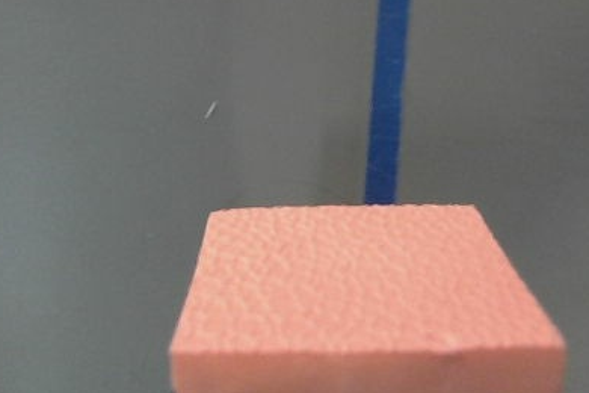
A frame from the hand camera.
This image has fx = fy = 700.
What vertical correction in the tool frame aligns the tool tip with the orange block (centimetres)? up: 2.9 cm
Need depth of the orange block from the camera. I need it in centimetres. 10.7 cm
